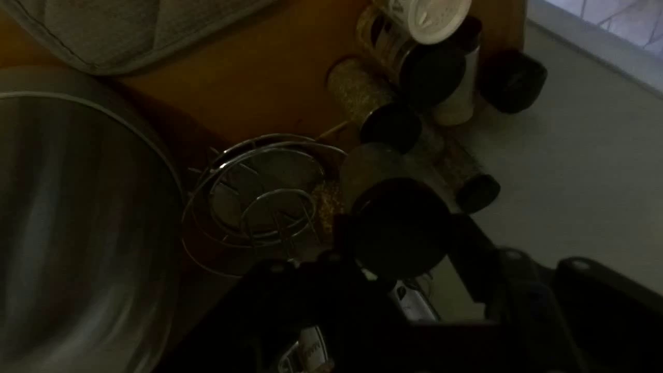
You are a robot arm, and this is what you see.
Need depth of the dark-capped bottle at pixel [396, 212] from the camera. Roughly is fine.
Around 0.16 meters
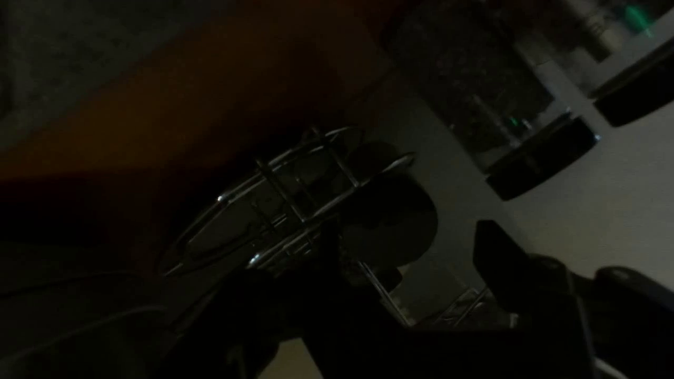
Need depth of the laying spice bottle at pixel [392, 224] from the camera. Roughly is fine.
Around 0.17 meters
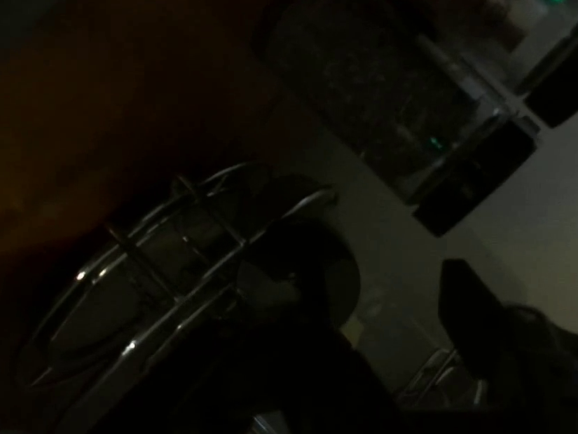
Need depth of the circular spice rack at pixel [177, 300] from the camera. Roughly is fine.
Around 0.16 meters
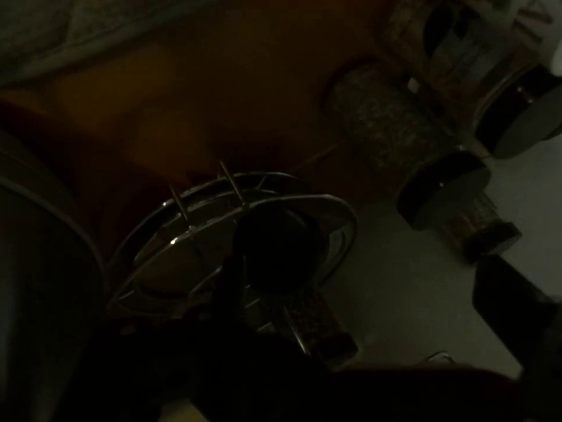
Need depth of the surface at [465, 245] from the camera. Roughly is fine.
Around 0.33 meters
